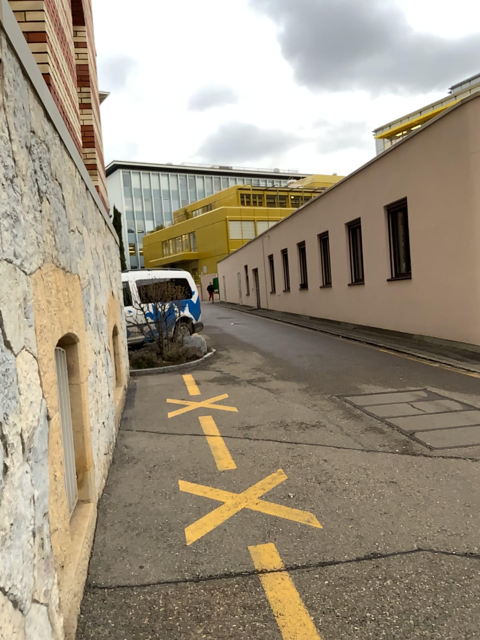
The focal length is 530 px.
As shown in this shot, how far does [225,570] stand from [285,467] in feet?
4.96

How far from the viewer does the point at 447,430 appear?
4863 millimetres

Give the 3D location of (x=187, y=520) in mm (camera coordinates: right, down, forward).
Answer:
(-311, 1253, 3234)

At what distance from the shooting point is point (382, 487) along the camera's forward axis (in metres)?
3.64

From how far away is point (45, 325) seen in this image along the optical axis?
2264mm

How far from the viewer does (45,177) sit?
2449 mm

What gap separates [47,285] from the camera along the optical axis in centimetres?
241

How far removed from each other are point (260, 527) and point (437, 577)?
3.31ft

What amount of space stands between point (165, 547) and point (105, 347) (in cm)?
241

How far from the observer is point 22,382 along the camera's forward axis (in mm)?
1694

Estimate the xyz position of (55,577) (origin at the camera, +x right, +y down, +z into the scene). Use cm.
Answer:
(-68, 98, 199)

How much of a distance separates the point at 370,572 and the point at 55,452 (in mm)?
1619

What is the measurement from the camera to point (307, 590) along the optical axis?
2.49m

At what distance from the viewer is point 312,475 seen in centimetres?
394

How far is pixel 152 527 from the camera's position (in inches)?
124

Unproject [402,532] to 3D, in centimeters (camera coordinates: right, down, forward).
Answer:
(92, 123, 300)
